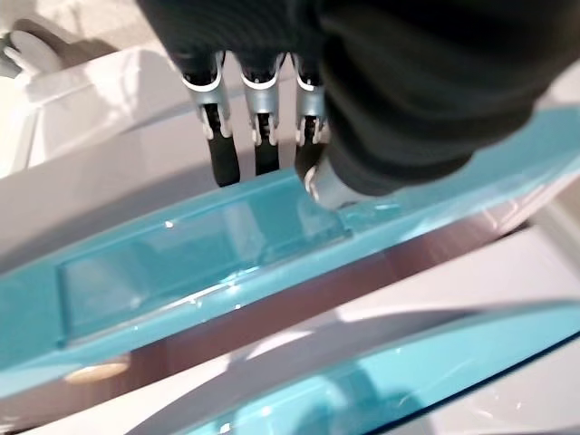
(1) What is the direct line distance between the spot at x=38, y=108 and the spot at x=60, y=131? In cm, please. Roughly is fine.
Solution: 9 cm.
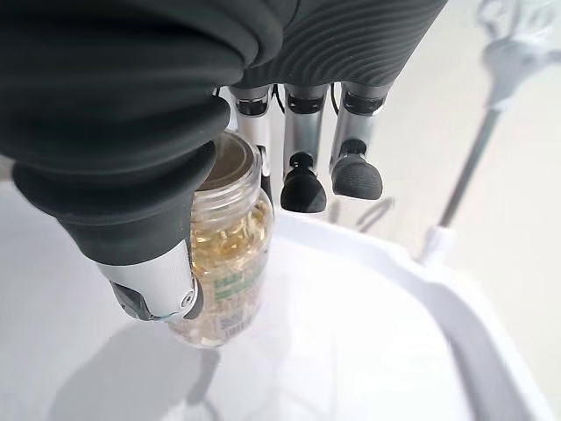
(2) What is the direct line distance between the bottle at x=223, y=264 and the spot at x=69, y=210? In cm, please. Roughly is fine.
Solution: 9 cm.
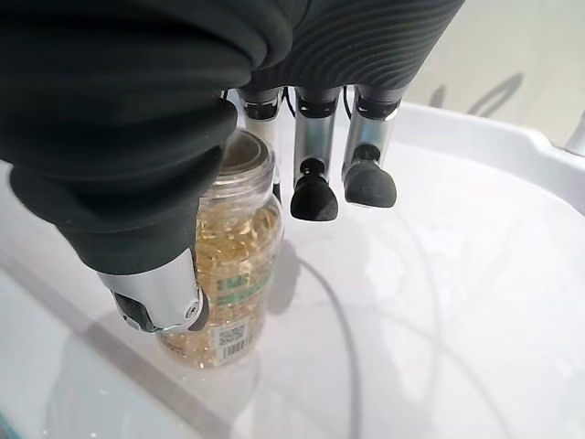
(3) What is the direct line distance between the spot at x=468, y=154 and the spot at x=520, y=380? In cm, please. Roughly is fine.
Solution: 31 cm.
